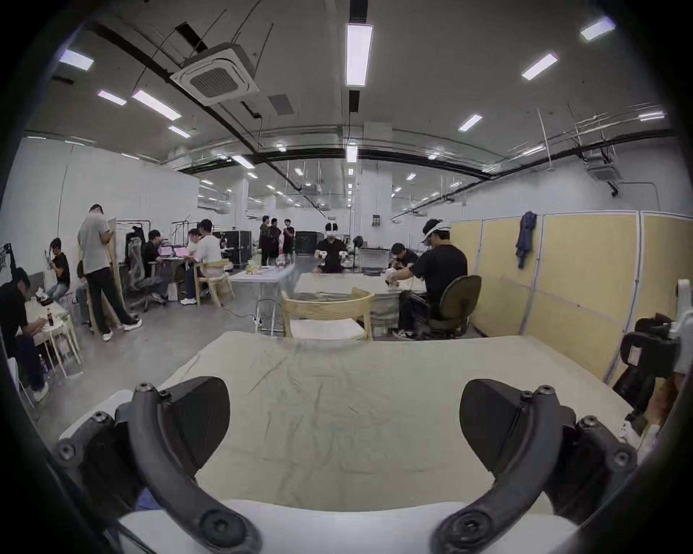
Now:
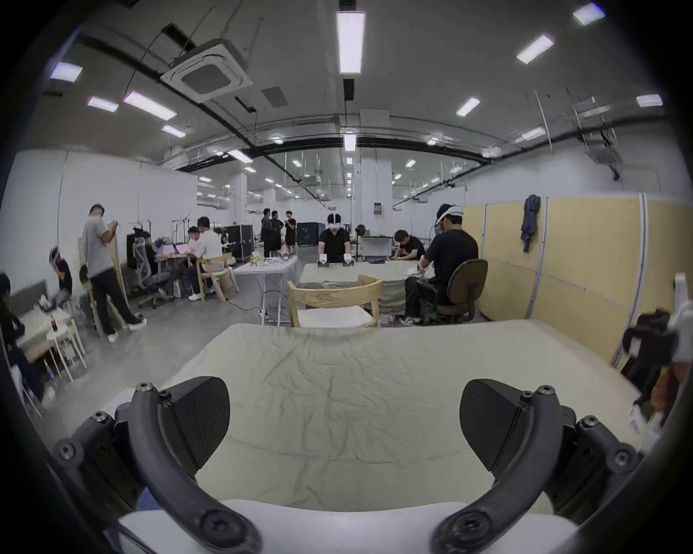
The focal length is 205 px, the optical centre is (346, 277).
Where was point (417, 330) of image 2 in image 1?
[408, 344]
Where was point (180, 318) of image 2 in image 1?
[175, 321]
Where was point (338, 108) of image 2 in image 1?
[342, 118]
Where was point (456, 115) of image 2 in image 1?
[458, 131]
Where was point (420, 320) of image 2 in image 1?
[413, 334]
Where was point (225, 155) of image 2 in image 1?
[229, 159]
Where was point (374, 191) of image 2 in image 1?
[373, 203]
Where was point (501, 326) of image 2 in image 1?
[493, 341]
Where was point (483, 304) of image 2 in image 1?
[478, 320]
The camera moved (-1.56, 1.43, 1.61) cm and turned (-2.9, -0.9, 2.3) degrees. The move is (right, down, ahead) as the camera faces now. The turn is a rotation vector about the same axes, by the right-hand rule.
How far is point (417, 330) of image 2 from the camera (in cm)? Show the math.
Match in image 1: (408, 344)
Lens distortion: small
Without the rotation = (408, 344) rotated by (2.9, 0.9, -2.3) degrees = (413, 330)
Disparity in x = 413 - 417 = -4 px, too small to triangulate
Depth ~ 101.6 cm
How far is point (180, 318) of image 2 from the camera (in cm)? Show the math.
Match in image 1: (175, 321)
Lens distortion: too large to triangulate
Depth ~ 206.0 cm
